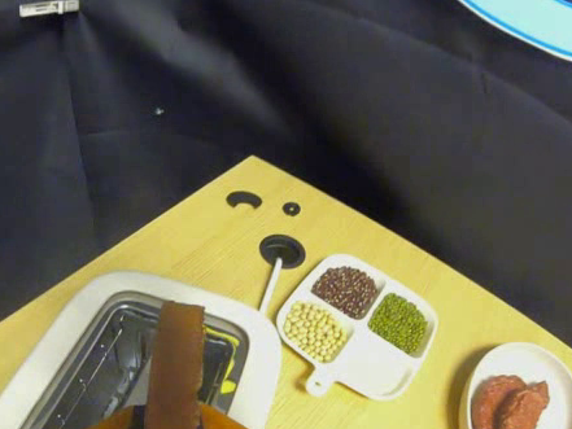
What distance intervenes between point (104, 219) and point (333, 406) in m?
0.645

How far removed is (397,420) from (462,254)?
304mm

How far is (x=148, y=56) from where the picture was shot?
25.62 inches

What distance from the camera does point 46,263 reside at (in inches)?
30.02

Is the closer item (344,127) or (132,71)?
(344,127)

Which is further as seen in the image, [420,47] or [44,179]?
[44,179]

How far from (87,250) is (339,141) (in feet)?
1.887

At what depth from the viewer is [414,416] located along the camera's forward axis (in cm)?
36.6

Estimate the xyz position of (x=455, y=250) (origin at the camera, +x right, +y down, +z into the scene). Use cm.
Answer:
(24.9, 5.4, 58.2)

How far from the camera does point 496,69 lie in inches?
16.89

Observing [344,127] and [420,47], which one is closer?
[420,47]

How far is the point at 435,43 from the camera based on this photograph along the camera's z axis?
451 millimetres

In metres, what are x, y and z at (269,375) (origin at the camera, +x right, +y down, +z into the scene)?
(-0.005, 0.092, 0.200)

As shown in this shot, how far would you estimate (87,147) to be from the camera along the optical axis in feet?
2.444

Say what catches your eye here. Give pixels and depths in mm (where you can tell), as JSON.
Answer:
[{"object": "bread", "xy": [177, 385]}, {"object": "round white plate", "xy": [524, 428]}, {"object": "white rectangular toaster", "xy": [57, 372], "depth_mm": 168}]

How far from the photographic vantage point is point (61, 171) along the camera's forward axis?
73.2 centimetres

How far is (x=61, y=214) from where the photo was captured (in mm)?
764

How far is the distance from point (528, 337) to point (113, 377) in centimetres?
52.6
